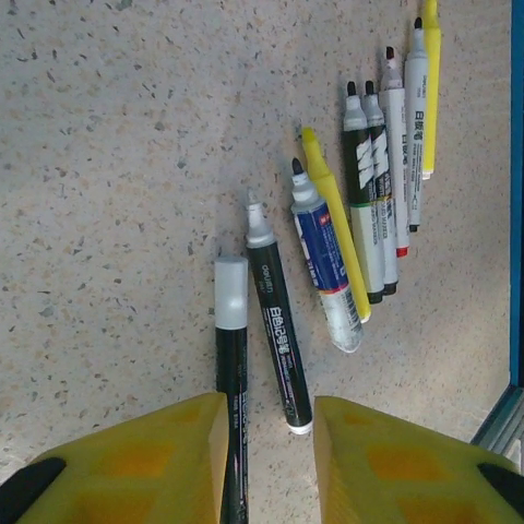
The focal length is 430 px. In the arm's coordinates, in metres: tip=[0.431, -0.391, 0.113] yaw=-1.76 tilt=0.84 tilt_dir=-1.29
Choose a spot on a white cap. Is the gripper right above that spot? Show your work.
White cap: at (231, 268)
Going straight down, the gripper lands at: (93, 328)
Gap right in the image ≈ 0.056 m
Gap up in the image ≈ 0.020 m
Image right, in the arm's axes = (cos(yaw), sin(yaw)) = (cos(-1.76), sin(-1.76)) = (-0.188, -0.982)
Image up, in the arm's axes = (-sin(yaw), cos(yaw)) = (0.982, -0.188)
Move = gap right × image right + gap up × image up = 0.056 × (-0.188, -0.982) + 0.020 × (0.982, -0.188) = (0.009, -0.059) m
Goal = tip + move = (0.431, -0.391) + (0.009, -0.059) = (0.440, -0.450) m
Length of the move = √(0.009² + (-0.059)²) = 0.060 m
Lined up (within 0.02 m)? 0.060 ≥ 0.02, so no
